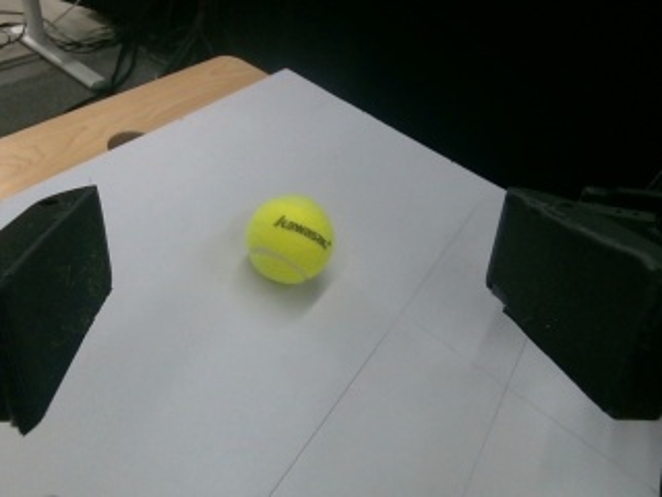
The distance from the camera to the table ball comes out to 32 cm.
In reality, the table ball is 6 cm wide.
